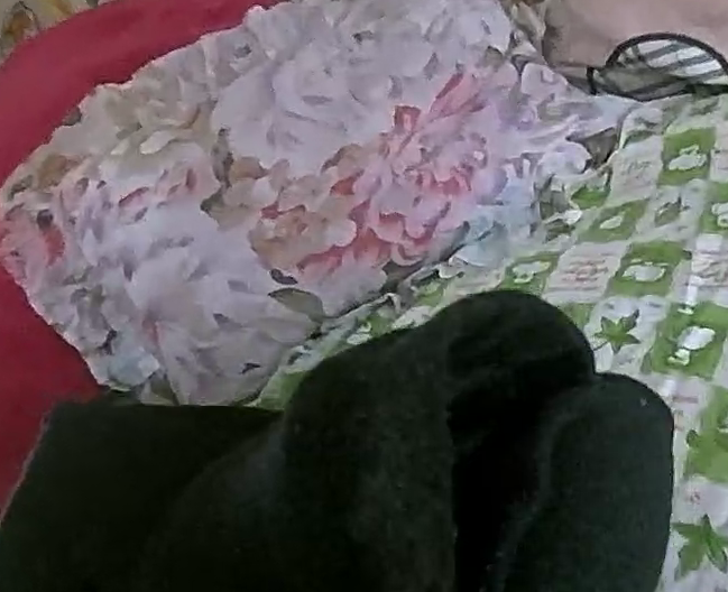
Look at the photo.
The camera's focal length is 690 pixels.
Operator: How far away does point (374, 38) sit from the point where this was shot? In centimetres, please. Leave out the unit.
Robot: 48.7
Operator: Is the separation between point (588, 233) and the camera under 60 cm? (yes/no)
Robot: Yes.
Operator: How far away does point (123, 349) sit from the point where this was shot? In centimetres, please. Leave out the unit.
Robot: 53.4
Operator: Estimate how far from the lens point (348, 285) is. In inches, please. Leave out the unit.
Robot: 18.3
